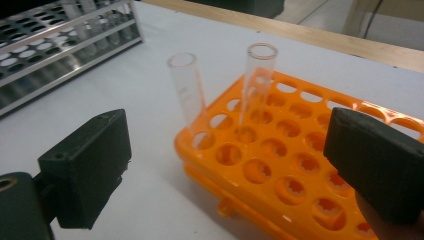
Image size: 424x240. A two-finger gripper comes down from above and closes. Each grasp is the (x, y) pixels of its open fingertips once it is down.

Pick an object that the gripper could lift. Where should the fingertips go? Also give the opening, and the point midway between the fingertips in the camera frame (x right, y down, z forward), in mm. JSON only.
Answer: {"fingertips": [[225, 97], [287, 88]], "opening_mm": 40, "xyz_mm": [28, -17, 137]}

